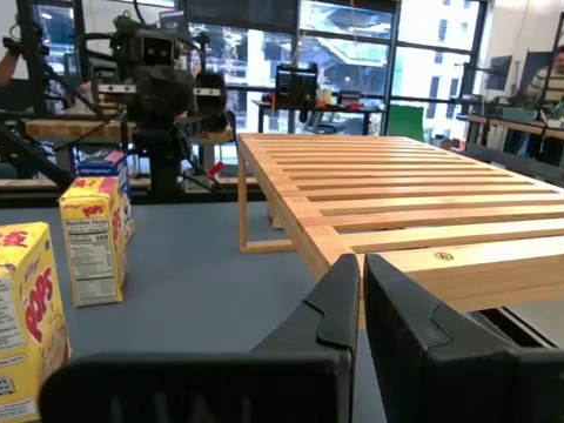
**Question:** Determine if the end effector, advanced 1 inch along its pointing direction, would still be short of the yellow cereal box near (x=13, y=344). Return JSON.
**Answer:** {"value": true}

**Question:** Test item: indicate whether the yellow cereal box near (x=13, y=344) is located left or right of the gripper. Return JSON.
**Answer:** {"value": "left"}

